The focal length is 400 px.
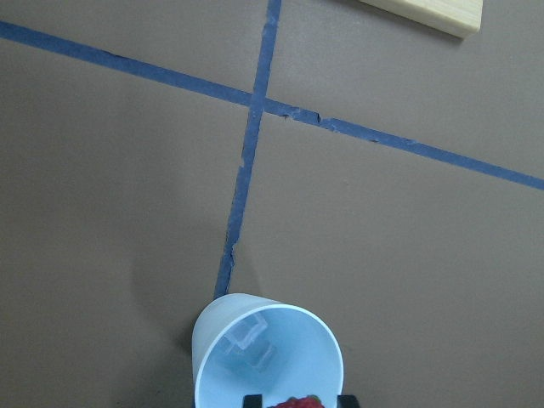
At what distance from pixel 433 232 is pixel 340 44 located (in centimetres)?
16.7

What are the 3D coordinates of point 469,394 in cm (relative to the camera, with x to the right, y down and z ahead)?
(16.8, 16.1, 33.5)

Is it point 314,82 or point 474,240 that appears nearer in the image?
point 314,82

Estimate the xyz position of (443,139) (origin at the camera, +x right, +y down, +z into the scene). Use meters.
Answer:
(0.142, -0.055, 0.328)

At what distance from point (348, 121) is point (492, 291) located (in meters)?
0.198

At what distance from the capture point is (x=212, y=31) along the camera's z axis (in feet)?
0.875

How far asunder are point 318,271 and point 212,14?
0.638ft

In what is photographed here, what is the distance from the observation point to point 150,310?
0.827 ft

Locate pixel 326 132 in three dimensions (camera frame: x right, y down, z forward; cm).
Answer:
(4.0, -5.5, 29.4)

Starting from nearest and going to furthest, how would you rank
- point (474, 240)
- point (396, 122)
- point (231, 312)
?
point (231, 312) < point (396, 122) < point (474, 240)

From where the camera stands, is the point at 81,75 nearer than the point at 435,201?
Yes

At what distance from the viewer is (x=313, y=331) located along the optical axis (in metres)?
0.219

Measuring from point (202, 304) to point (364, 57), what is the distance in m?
0.219

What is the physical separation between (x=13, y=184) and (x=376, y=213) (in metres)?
0.245

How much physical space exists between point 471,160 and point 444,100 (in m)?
0.056

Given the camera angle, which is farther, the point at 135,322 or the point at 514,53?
the point at 514,53

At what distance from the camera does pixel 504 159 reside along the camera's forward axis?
0.350 m

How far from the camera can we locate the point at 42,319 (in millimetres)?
233

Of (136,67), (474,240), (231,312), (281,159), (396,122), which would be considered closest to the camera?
(231,312)

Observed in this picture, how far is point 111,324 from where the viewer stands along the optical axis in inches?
9.64

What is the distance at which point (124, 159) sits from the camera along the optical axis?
24.8 cm

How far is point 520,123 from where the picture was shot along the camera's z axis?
357mm

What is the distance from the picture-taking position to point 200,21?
26.4 centimetres
